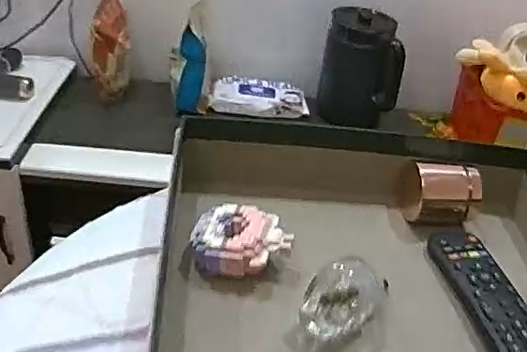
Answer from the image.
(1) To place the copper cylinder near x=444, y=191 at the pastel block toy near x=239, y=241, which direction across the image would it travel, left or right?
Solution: left
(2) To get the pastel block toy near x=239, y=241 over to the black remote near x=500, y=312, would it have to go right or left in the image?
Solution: right
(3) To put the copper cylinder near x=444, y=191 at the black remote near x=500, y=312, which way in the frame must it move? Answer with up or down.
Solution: down
